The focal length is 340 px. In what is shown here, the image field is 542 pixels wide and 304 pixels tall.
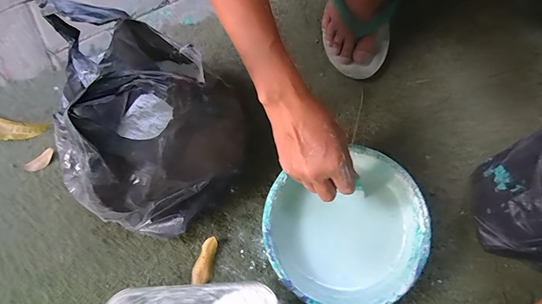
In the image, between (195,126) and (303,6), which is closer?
(195,126)

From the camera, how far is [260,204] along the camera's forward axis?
1.561 ft

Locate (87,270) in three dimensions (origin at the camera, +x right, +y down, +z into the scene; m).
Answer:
(-0.258, 0.166, 0.477)

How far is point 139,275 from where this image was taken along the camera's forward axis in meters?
0.47

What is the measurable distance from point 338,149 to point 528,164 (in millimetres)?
248

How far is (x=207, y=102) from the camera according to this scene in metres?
0.35

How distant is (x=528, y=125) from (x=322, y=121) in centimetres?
35.6

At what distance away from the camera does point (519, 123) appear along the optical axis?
1.594 ft

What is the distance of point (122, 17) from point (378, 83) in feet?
1.18

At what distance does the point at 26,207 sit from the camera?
19.39 inches

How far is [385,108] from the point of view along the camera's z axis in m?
0.50

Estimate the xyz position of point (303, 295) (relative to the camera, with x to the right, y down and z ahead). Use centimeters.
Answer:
(3.9, 17.2, 40.2)

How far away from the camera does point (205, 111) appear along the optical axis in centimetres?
35.9

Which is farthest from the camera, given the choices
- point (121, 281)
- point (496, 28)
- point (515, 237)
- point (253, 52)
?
point (496, 28)

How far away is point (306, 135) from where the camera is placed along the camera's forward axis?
0.34 meters

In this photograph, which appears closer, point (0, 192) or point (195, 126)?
point (195, 126)

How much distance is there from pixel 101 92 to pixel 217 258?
28.0cm

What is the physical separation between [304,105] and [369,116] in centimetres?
19.7

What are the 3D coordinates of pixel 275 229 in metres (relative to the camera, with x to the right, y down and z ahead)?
(0.007, 0.099, 0.430)

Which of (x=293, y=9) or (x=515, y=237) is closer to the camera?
(x=515, y=237)

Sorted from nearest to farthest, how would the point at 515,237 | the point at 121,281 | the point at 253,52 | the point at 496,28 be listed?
the point at 253,52 → the point at 515,237 → the point at 121,281 → the point at 496,28

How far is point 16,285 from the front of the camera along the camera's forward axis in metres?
0.48

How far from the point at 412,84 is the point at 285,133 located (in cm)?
26.9
